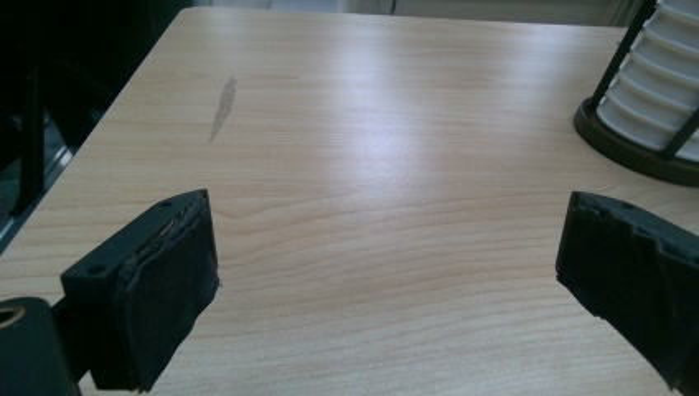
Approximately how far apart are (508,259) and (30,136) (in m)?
1.41

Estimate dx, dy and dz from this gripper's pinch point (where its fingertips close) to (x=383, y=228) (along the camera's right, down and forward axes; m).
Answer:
(0.007, 0.013, 0.065)

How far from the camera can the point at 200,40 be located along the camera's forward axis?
0.34 m

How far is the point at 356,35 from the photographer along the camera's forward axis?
387 mm

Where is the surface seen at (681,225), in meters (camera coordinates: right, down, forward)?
(0.182, 0.015, 0.195)

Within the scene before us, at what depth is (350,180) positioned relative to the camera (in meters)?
0.20

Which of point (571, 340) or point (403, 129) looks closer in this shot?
point (571, 340)

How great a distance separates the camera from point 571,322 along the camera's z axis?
0.476 feet

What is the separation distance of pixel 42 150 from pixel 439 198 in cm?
139.6

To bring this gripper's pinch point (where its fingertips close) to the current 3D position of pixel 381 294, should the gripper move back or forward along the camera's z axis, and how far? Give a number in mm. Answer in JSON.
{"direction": "forward", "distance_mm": 38}

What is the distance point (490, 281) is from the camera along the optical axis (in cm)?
15.8

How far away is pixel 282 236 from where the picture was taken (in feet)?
0.55

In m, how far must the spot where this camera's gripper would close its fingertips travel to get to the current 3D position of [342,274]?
0.06

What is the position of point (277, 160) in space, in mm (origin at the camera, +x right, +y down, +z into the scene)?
(-42, -22, 211)

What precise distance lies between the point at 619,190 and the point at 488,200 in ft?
0.28

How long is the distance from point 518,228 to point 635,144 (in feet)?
0.40

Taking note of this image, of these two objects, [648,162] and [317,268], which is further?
[648,162]

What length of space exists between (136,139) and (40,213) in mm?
68

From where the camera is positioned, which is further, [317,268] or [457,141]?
[457,141]

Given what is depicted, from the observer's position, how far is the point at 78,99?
117.5 centimetres

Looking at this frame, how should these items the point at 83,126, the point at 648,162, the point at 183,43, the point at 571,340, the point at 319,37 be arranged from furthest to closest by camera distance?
the point at 83,126, the point at 319,37, the point at 183,43, the point at 648,162, the point at 571,340

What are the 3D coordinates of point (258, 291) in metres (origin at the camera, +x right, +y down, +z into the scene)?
(-0.037, 0.038, 0.146)

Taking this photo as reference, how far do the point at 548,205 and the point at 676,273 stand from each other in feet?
0.49

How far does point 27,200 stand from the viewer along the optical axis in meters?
1.11

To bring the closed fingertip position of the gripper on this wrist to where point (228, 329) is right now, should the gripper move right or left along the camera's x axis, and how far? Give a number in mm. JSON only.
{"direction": "left", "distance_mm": 55}

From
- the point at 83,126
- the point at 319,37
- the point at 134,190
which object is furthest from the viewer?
the point at 83,126

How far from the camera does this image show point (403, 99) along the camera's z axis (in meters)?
0.28
